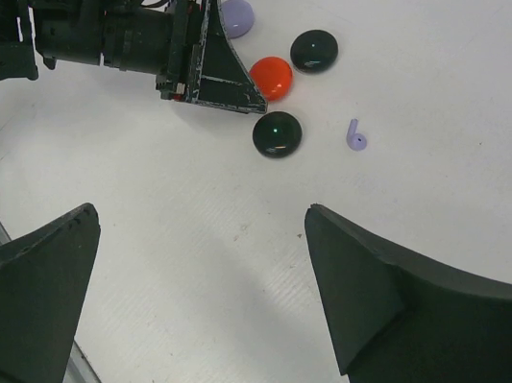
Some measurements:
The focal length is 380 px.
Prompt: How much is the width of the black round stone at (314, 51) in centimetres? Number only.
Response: 4.7

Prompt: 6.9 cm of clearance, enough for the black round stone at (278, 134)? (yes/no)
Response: Yes

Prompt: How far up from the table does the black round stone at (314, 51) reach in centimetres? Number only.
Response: 2.1

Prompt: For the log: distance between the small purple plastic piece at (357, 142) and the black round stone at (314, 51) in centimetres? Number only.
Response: 10.8

